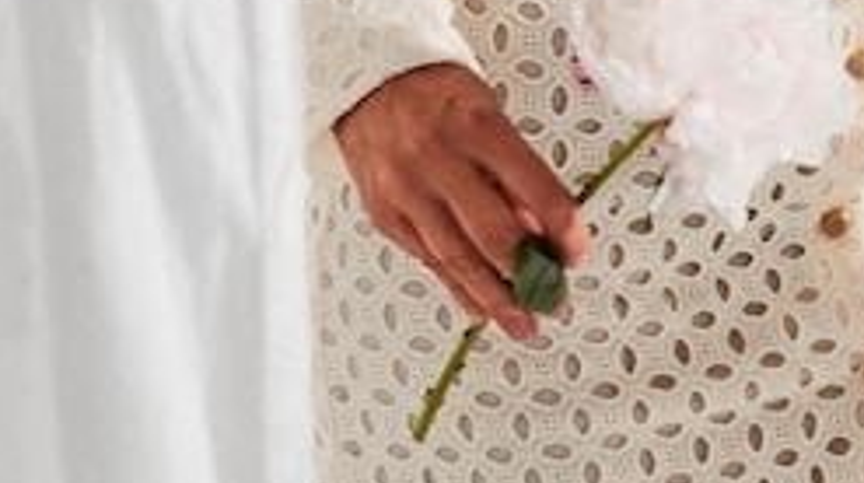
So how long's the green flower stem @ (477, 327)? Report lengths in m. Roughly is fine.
Approximately 0.2 metres

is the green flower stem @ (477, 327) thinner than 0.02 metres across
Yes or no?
Yes

